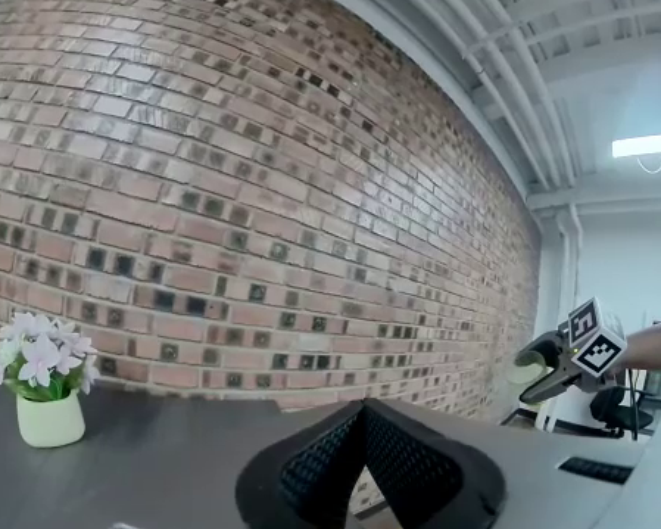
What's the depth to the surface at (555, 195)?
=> 1529 millimetres.
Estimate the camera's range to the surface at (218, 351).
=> 525 millimetres.
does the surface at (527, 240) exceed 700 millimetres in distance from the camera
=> Yes
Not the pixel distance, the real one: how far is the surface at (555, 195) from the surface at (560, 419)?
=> Best guess: 2502 millimetres.
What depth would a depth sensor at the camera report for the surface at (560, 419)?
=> The depth is 1302 millimetres.
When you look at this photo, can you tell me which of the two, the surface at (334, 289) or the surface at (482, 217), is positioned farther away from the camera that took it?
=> The surface at (482, 217) is further away.
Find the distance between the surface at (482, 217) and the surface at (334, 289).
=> Around 1125 millimetres.
